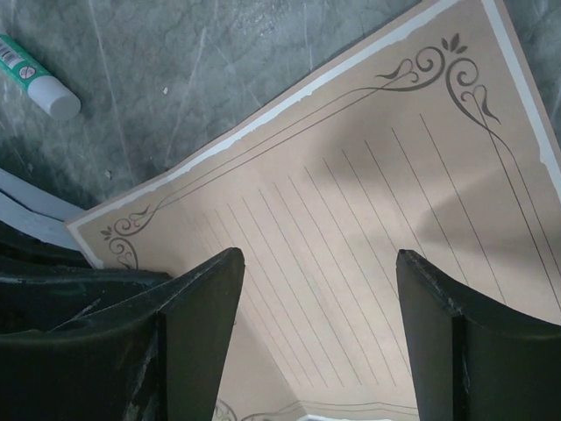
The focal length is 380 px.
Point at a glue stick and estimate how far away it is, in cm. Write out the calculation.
Position in the image: (58, 101)
Edges: (16, 82), (35, 60)
Size in pixels = √((35 - 16)² + (82 - 60)²) = 29 px
Physical size ≈ 1.8 cm
Distance from the camera = focal length × physical size / size in pixels = 380 × 1.8 / 29 = 23.6 cm
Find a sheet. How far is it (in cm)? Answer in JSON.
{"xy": [398, 155], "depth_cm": 15.5}
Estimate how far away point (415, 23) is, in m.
0.133
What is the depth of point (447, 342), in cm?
8.3
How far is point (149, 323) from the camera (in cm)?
7.8
